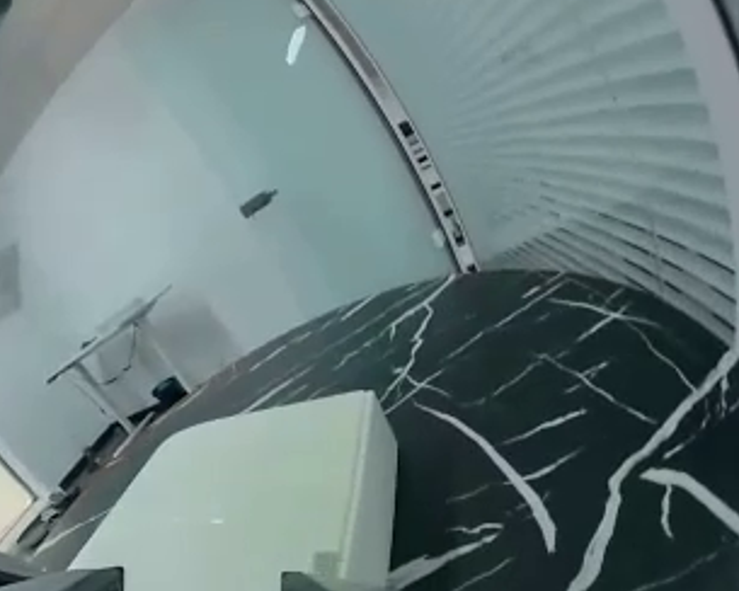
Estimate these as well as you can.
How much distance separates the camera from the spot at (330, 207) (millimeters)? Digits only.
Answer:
2103
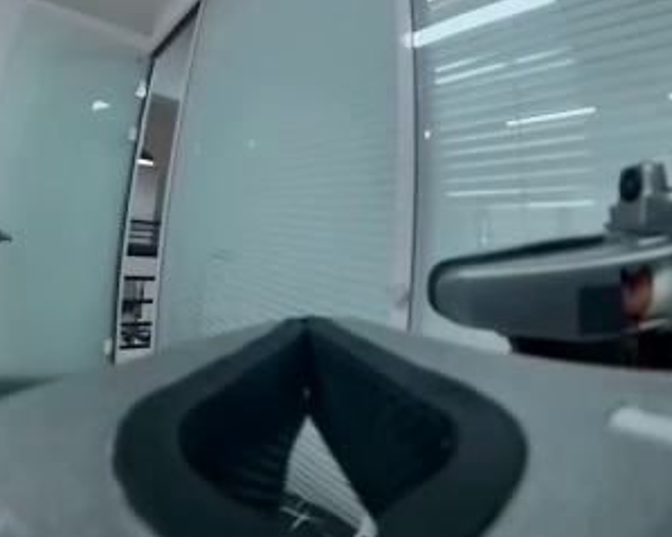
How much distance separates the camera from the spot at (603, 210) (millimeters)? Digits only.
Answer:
386
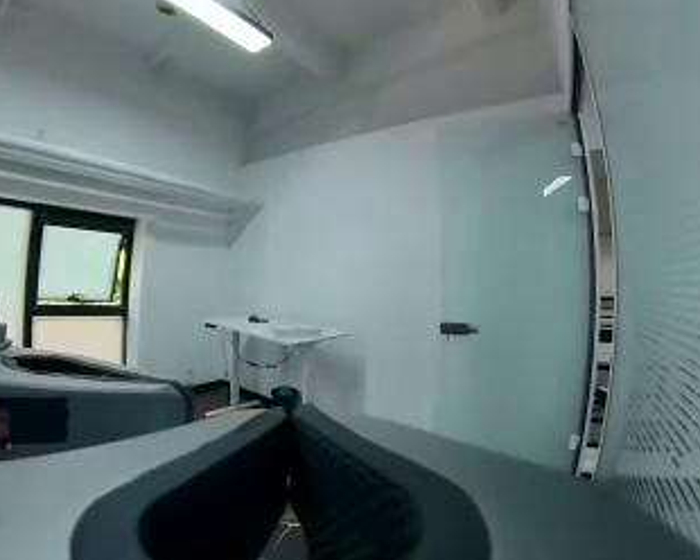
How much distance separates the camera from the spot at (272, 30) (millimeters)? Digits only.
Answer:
2112
